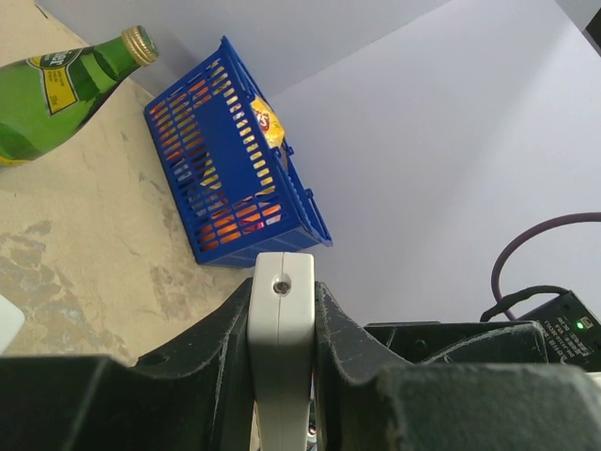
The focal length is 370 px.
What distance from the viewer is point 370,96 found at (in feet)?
2.977

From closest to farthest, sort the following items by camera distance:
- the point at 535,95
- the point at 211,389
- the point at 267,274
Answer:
1. the point at 211,389
2. the point at 267,274
3. the point at 535,95

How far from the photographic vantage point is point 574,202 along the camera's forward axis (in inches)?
29.31

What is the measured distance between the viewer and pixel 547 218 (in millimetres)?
753

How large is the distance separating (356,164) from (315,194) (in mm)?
120

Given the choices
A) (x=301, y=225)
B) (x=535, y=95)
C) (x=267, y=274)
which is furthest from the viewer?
(x=535, y=95)

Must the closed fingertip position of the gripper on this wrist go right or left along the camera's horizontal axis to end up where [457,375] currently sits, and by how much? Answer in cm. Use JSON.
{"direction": "right", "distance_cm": 2.2}

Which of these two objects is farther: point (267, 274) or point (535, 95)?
point (535, 95)

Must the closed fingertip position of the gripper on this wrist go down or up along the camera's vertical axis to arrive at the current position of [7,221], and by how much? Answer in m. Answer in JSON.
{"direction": "up", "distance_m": 0.031}

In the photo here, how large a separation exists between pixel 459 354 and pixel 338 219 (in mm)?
694

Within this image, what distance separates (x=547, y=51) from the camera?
0.815m

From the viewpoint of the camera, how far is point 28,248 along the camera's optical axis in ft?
1.063

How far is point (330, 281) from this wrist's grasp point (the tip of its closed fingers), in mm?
713

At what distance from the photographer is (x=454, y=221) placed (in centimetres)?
80.2

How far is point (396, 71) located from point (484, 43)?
8.17 inches

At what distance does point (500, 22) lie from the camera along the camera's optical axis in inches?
33.62

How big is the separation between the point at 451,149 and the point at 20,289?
0.812 meters

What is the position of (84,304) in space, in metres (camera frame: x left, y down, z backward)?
(0.218, 0.075, -0.356)

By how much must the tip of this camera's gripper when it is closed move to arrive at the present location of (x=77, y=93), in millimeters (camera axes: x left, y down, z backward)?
(171, -130, -135)

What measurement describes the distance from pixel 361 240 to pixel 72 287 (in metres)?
0.611

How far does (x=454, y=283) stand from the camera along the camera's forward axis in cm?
78.1

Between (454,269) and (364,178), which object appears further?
(364,178)

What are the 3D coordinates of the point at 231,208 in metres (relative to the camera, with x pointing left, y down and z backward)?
(0.126, -0.034, -0.614)

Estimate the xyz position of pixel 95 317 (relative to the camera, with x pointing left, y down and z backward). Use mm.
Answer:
(211, 89, -363)

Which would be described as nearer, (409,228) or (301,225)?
(301,225)

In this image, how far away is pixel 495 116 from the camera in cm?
81.9

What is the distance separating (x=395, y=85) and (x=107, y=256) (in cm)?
75.8
